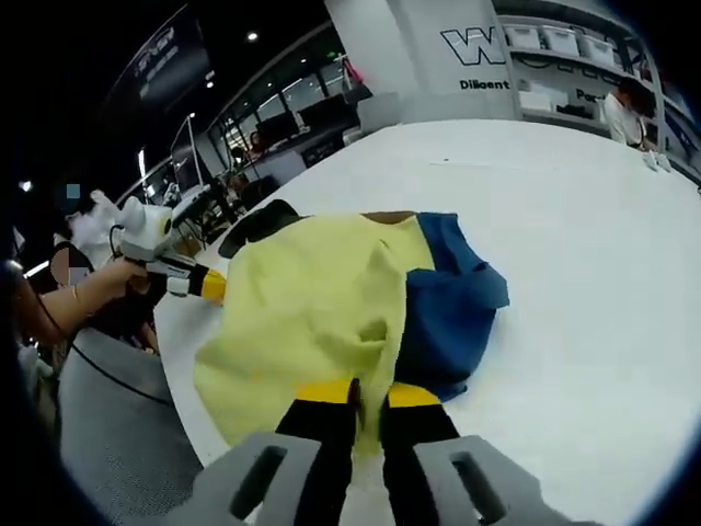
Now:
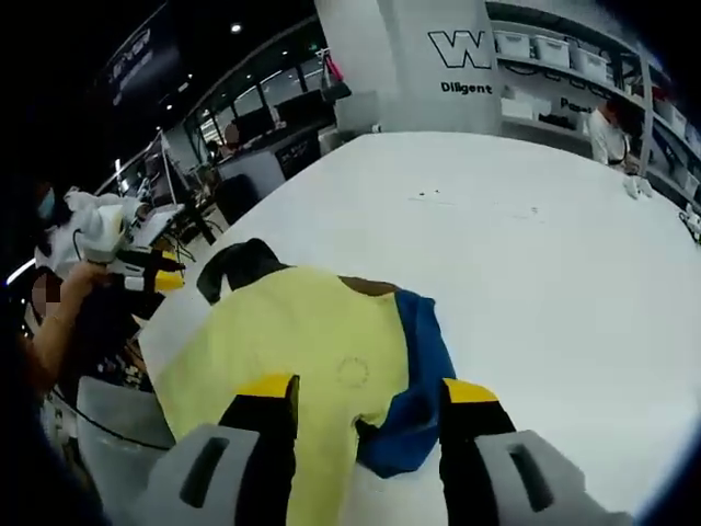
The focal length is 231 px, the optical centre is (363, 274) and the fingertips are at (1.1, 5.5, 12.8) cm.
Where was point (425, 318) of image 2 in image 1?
[449, 230]
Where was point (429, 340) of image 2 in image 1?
[455, 247]
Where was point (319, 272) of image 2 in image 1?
[340, 215]
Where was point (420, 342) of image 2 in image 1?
[445, 250]
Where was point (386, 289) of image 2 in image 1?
[407, 215]
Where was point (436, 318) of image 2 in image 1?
[460, 228]
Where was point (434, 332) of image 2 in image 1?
[459, 241]
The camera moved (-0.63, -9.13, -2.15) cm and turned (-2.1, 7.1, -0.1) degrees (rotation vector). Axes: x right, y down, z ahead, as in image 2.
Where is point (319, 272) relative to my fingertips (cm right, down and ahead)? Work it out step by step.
Same point in image 1: (340, 215)
Lens distortion: small
Corrected for the turn = (340, 215) rotated by (2.1, -7.1, 0.1) degrees = (310, 205)
Shift in y = 205 - 272 = -67 px
Pixels from centre = 205 - 274 = -69 px
Depth = (focal length * move down - pixels from centre * move ahead) / shift = (231 * (-9.13) - (-69) * (-2.15)) / (-67) = (-2109.03 - 148.35) / (-67) = -2257.38 / (-67) = 33.7 cm
Right of the camera = (x - centre x) * depth / focal length = (319 - 363) * 33.7 / 231 = -6.4 cm
Down from the camera = (y - centre y) * depth / focal length = (272 - 274) * 33.7 / 231 = -0.3 cm
Offset = (right, down, depth) - fingertips = (-6.4, -0.3, 33.7) - (1.1, 5.5, 12.8) = (-7.5, -5.8, 20.9) cm
Between the fingers? no
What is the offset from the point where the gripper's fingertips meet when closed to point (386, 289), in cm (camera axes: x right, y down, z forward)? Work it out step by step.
Same point in image 1: (407, 215)
Lens distortion: small
Corrected for the turn = (407, 215) rotated by (2.1, -7.1, 0.1) degrees = (378, 207)
Shift in y = 207 - 289 = -82 px
Pixels from centre = 207 - 274 = -67 px
Depth = (focal length * move down - pixels from centre * move ahead) / shift = (231 * (-9.13) - (-67) * (-2.15)) / (-82) = (-2109.03 - 144.05) / (-82) = -2253.08 / (-82) = 27.5 cm
Right of the camera = (x - centre x) * depth / focal length = (386 - 363) * 27.5 / 231 = 2.7 cm
Down from the camera = (y - centre y) * depth / focal length = (289 - 274) * 27.5 / 231 = 1.8 cm
Offset = (right, down, depth) - fingertips = (2.7, 1.8, 27.5) - (1.1, 5.5, 12.8) = (1.6, -3.7, 14.7) cm
Between the fingers? no
